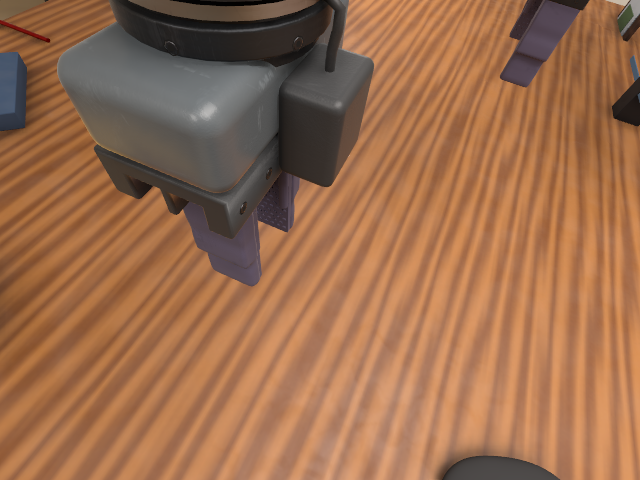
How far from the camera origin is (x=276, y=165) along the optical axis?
12.9 cm

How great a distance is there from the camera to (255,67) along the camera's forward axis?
9.3 centimetres

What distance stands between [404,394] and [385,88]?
1.840 feet

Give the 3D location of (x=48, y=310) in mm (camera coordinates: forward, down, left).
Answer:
(372, 75, 288)

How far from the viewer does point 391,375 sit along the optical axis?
0.378 m

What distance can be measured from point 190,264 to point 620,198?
69.0cm

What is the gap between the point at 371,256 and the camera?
0.462 m

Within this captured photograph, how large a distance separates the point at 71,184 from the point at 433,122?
1.922 feet

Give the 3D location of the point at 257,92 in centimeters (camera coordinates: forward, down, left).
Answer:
(9.3, -3.9, 1.7)

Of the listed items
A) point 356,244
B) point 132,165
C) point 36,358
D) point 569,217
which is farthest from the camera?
point 569,217

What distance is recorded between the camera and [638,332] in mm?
447

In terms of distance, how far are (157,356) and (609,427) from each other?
0.485 m

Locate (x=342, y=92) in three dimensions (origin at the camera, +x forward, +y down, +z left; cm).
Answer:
(10.3, -4.3, -0.7)

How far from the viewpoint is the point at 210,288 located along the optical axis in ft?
1.340

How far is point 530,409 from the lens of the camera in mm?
377

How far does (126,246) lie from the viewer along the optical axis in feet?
1.396

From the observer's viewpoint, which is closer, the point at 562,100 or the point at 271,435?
the point at 271,435

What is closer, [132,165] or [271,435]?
[132,165]

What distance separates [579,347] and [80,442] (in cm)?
54.2

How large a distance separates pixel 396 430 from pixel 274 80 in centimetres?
35.4

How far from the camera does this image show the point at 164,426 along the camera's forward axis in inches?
12.85

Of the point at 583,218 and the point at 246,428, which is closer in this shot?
the point at 246,428

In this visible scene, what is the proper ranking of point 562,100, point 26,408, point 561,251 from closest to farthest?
point 26,408 → point 561,251 → point 562,100
